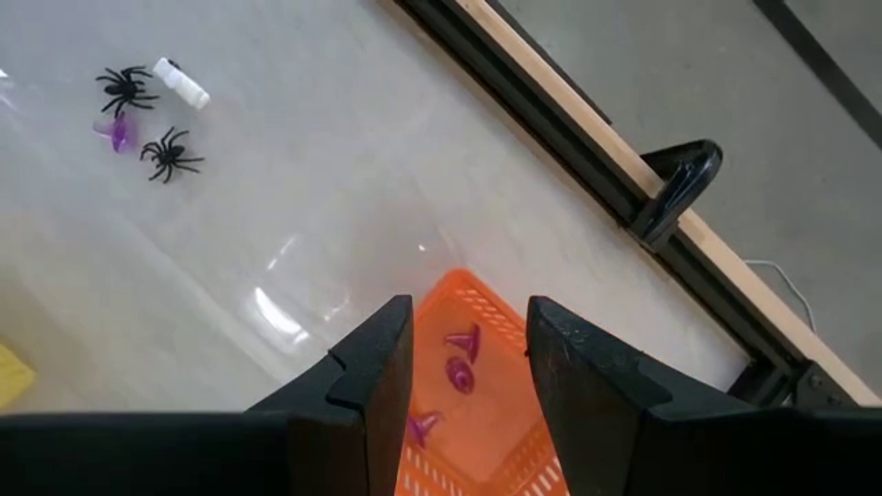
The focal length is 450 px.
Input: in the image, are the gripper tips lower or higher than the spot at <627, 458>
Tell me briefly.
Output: The gripper tips are higher in the image.
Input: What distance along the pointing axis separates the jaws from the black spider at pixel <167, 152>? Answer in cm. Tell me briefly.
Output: Roughly 16.6 cm ahead of the tips.
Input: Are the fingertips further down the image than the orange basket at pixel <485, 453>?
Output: No.
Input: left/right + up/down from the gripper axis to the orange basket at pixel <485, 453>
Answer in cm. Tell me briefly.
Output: Shift 2.0 cm to the right and 16.9 cm down.
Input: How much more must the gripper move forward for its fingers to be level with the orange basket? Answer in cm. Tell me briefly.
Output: The orange basket is 12.4 cm ahead.
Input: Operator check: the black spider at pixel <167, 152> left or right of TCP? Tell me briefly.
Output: Left.
